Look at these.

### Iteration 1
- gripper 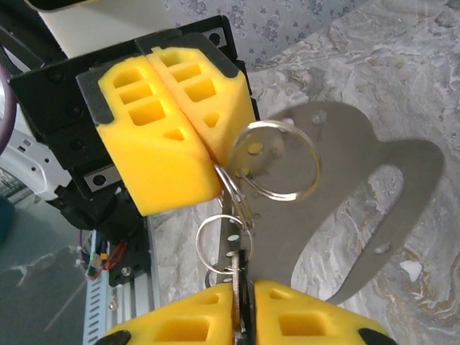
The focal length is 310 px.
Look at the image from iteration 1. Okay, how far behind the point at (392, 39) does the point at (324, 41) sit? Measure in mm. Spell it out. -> Ninety-two millimetres.
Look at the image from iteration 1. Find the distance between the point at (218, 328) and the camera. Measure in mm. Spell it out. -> Sixty-five millimetres.

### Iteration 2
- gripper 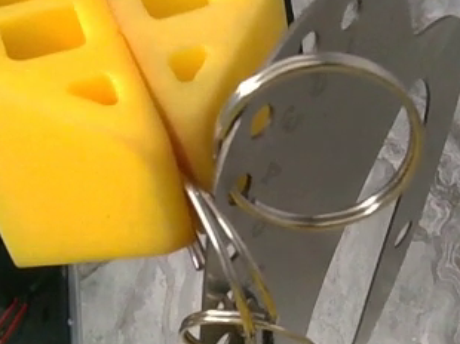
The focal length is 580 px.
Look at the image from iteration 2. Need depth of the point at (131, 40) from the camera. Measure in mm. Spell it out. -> Seventy-five millimetres.
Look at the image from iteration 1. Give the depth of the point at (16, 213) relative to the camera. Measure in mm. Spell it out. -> Seven hundred sixty-one millimetres.

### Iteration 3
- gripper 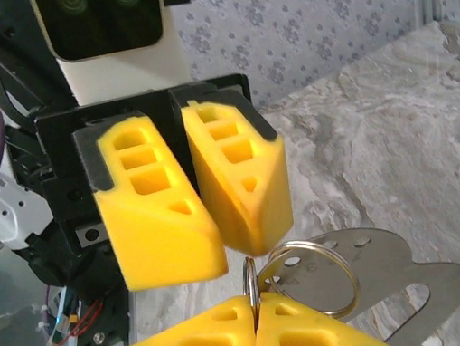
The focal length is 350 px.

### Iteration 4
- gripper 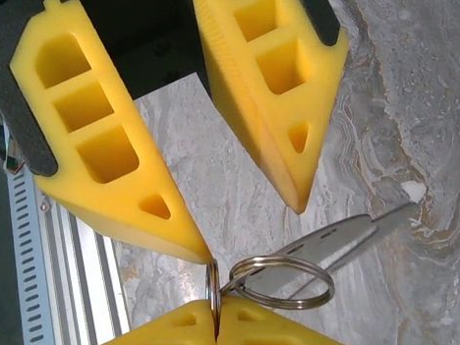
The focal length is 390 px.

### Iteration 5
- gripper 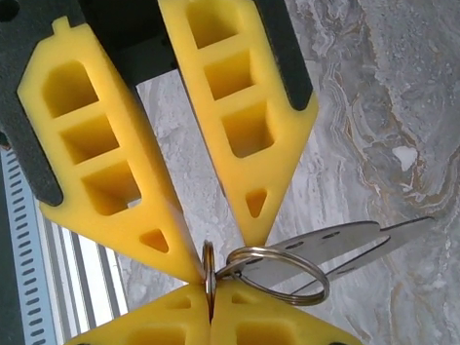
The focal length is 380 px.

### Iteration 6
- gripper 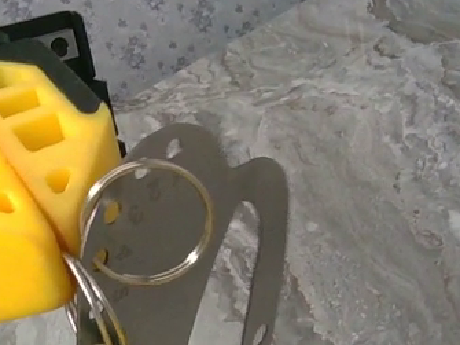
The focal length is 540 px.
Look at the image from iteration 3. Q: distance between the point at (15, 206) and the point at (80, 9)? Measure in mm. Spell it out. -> Three hundred forty-three millimetres.
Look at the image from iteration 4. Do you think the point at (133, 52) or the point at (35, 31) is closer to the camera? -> The point at (35, 31).
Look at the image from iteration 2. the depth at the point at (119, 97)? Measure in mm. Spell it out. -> Sixty-eight millimetres.
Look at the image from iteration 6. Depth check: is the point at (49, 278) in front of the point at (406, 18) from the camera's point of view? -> Yep.
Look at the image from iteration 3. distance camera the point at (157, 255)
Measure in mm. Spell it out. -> Ninety-five millimetres.
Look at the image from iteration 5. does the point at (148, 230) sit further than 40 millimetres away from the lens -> Yep.
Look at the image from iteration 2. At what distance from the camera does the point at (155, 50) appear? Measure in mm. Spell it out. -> Seventy-three millimetres.
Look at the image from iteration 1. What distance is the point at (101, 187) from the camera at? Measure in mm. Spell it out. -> One hundred sixty millimetres.
